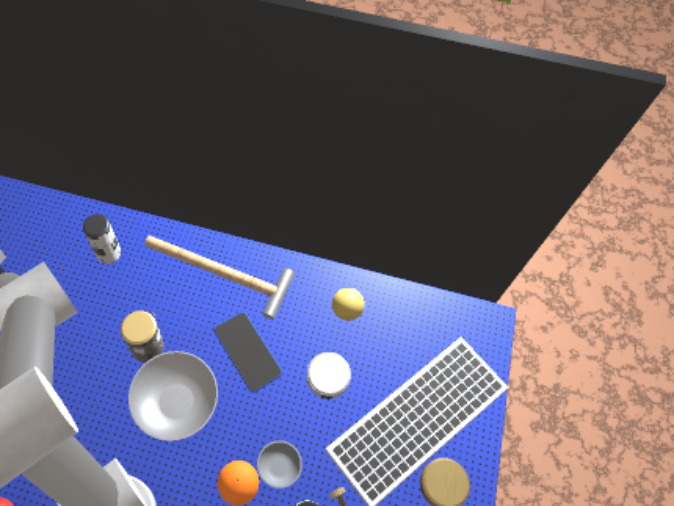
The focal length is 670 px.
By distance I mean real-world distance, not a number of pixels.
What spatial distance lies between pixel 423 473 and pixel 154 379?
0.53 metres

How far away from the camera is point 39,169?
5.437ft

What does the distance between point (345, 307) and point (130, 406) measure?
1.483 ft

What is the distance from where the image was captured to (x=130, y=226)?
57.70 inches

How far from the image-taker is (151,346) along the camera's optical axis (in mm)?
1269

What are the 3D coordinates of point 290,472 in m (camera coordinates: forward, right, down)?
(1.271, -0.088, 0.402)

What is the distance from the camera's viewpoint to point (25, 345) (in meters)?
0.88

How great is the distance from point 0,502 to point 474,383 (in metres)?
0.89

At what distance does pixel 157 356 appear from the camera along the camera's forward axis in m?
1.29

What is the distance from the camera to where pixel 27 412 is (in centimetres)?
76.2

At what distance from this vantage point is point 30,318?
3.081 ft

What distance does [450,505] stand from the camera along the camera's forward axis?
124.7 centimetres

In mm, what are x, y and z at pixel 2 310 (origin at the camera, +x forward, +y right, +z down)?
(976, -501, 88)

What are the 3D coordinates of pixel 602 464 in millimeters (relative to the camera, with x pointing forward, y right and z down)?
(2167, 790, 632)

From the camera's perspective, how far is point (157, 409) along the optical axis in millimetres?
1295

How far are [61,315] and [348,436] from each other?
578 mm
